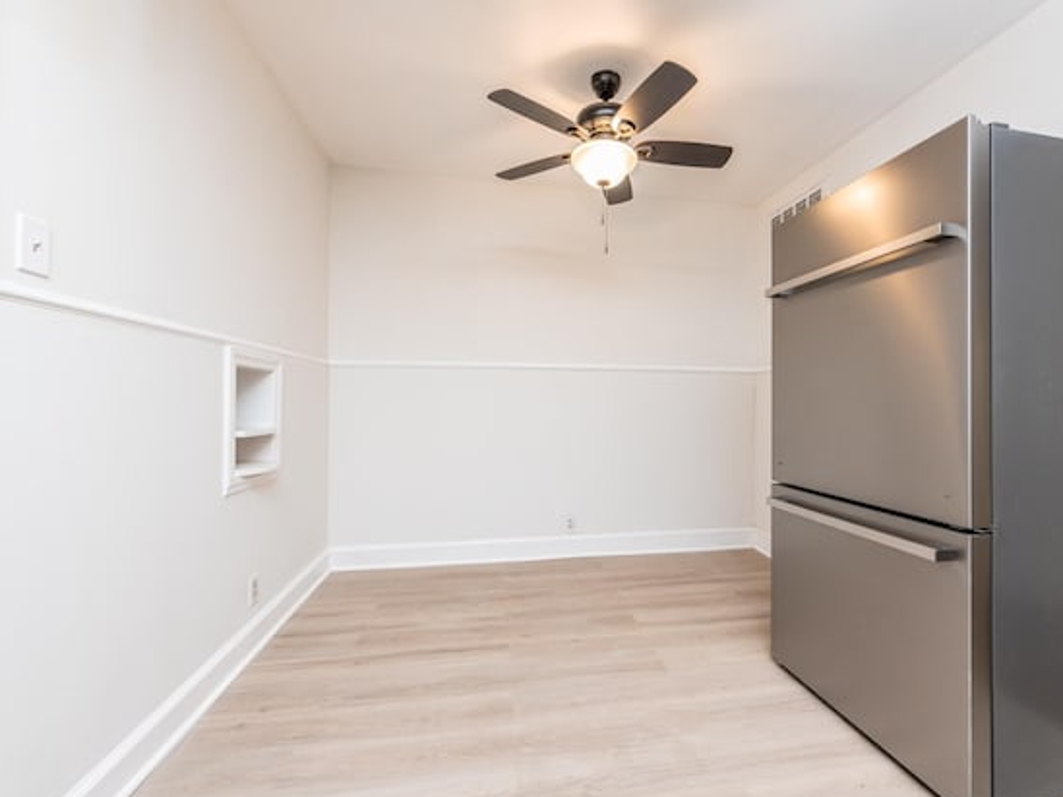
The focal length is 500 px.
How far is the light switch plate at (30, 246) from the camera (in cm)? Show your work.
Endpoints: (33, 217), (32, 276)
Physical size ≈ 11.9 cm
Size in the image = √((33 - 32)² + (276 - 217)²) = 59 px
Depth = focal length × physical size / size in the image = 500 × 11.9 / 59 = 100.8 cm
